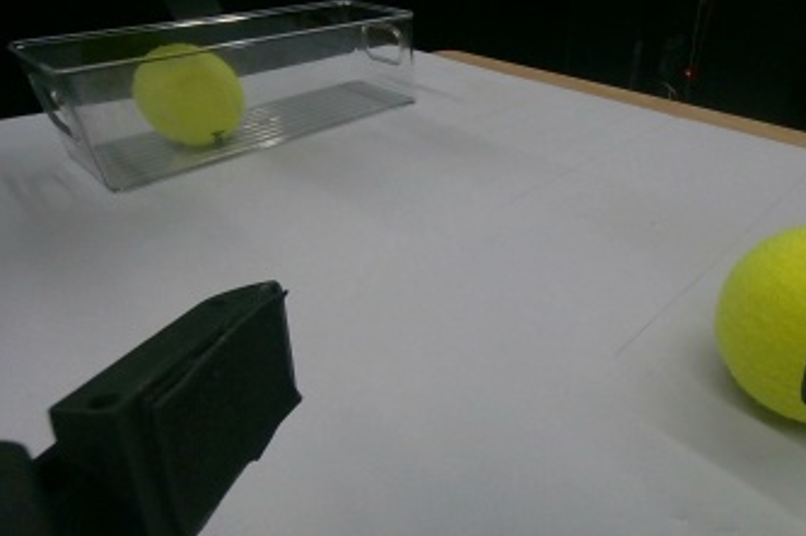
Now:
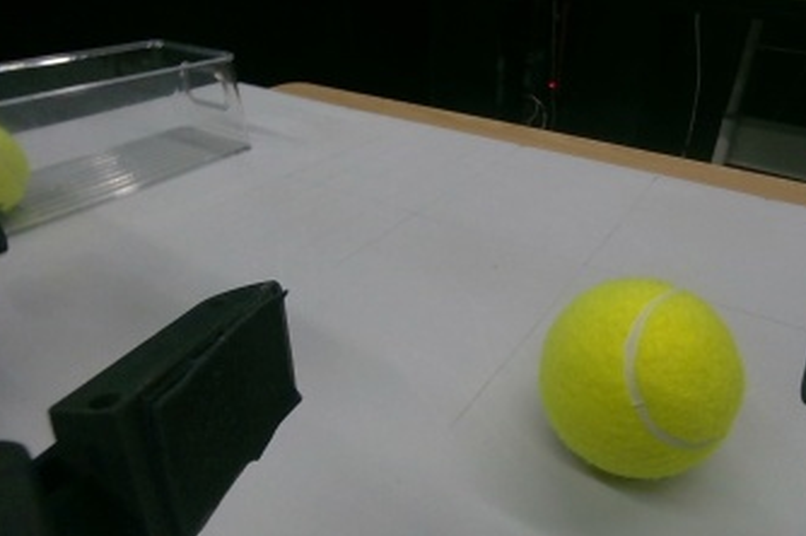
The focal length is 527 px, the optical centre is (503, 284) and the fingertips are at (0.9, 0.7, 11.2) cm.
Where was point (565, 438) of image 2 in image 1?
[739, 374]
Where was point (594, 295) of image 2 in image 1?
[790, 235]
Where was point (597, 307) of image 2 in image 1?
[795, 245]
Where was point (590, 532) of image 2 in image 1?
[756, 466]
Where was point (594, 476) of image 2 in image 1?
[761, 419]
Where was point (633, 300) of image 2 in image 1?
out of view
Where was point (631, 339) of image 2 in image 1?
out of view
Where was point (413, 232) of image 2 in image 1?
[570, 186]
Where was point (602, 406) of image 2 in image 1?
[794, 338]
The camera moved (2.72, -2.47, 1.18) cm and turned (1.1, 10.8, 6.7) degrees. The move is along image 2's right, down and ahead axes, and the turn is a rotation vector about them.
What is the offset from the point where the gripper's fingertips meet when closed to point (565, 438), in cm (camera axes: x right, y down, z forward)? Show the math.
Match in image 1: (739, 374)
Lens distortion: small
With the camera's turn undone = (739, 374) rotated by (-1.1, -10.8, -6.7) degrees = (637, 357)
Parallax in y = 357 - 438 = -81 px
Pixels from centre = 357 - 284 = 73 px
Depth = (focal length * move down - pixels from centre * move ahead) / parallax = (527 * (-2.47) - 73 * 1.18) / (-81) = (-1301.69 - 86.14) / (-81) = -1387.83 / (-81) = 17.1 cm
Right of the camera = (x - centre x) * depth / focal length = (565 - 503) * 17.1 / 527 = 2.0 cm
Down from the camera = (y - centre y) * depth / focal length = (438 - 284) * 17.1 / 527 = 5.0 cm
From the fingertips = (right, down, depth) - fingertips = (2.0, 5.0, 17.1) - (0.9, 0.7, 11.2) = (1.1, 4.3, 5.9) cm
Is that point where the fingertips would close? no
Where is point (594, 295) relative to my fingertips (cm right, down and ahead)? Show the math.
Match in image 1: (790, 235)
Lens distortion: small
With the camera's turn undone = (790, 235) rotated by (-1.1, -10.8, -6.7) degrees = (665, 224)
Parallax in x = 665 - 594 = 71 px
Pixels from centre = 665 - 503 = 162 px
Depth = (focal length * move right - pixels from centre * move ahead) / parallax = (527 * 2.72 - 162 * 1.18) / 71 = (1433.44 - 191.16) / 71 = 1242.28 / 71 = 17.5 cm
Right of the camera = (x - centre x) * depth / focal length = (594 - 503) * 17.5 / 527 = 3.0 cm
Down from the camera = (y - centre y) * depth / focal length = (295 - 284) * 17.5 / 527 = 0.4 cm
From the fingertips = (right, down, depth) - fingertips = (3.0, 0.4, 17.5) - (0.9, 0.7, 11.2) = (2.1, -0.3, 6.3) cm
Is that point where the fingertips would close? no
